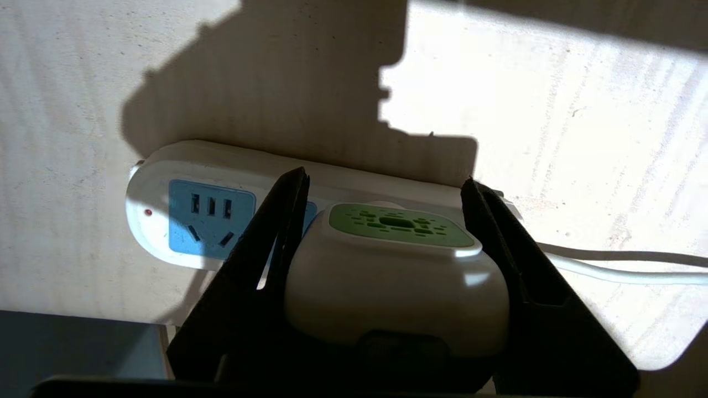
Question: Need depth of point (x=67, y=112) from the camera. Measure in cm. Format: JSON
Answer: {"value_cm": 15.4}

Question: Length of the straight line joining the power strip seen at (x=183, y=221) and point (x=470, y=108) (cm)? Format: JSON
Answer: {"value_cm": 13.0}

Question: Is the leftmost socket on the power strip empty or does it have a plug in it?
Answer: Empty, nothing plugged in

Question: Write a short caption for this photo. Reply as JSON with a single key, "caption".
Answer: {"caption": "A black gripper holds a rounded white device with a green vented top above a power strip on a pale surface."}

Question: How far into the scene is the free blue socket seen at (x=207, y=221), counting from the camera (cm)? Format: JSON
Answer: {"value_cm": 15.3}

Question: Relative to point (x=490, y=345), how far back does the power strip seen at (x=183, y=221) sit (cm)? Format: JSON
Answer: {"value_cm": 7.9}

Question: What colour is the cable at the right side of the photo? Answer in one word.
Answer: White

